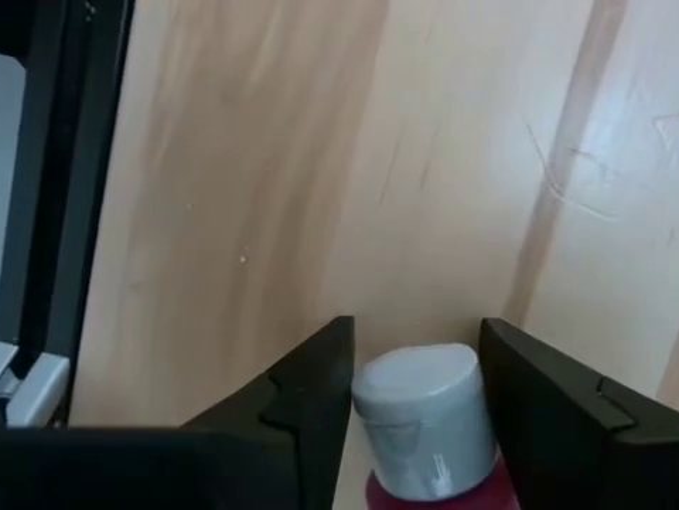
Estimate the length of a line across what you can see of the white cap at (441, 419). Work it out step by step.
Physical size ≈ 2.3 cm
Edges: (366, 435), (485, 410)
Size in the image = √((485 - 366)² + (435 - 410)²) = 122 px
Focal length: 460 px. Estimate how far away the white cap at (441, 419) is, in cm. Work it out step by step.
Distance from the camera = focal length · physical size / size in the image = 460 · 2.3 / 122 = 8.7 cm
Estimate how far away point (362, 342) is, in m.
0.110
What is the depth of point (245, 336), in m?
0.110
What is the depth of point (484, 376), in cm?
10.1
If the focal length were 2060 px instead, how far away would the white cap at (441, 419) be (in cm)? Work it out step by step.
Distance from the camera = focal length · physical size / size in the image = 2060 · 2.3 / 122 = 38.8 cm
